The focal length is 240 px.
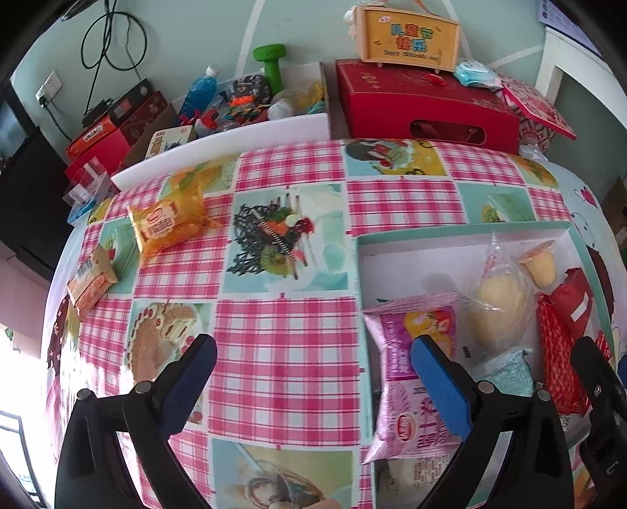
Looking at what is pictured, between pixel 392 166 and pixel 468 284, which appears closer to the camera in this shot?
pixel 468 284

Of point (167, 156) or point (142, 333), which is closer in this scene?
point (142, 333)

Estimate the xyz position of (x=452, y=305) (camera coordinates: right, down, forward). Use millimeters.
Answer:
(88, 23, 134)

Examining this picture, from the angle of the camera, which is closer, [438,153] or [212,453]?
[212,453]

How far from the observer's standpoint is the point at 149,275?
0.234 metres

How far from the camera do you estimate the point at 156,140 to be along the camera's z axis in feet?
1.233

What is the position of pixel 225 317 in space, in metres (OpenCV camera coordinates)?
(-0.078, 0.043, 0.203)

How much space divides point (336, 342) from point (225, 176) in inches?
9.01

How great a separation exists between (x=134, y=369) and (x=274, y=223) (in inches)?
8.64

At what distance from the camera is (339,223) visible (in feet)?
0.749

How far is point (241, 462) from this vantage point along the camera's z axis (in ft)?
0.474

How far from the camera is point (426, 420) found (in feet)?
0.330

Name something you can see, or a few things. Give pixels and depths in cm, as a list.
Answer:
- pink-checked food-print tablecloth [285, 352]: 18.4 cm
- red gift box [423, 105]: 28.1 cm
- tray [463, 231]: 18.5 cm

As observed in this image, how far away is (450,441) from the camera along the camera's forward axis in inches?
3.85

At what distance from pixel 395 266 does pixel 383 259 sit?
1.2cm

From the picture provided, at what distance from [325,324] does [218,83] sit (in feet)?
1.990

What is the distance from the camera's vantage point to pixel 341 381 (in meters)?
0.169

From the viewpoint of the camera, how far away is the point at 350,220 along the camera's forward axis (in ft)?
0.747
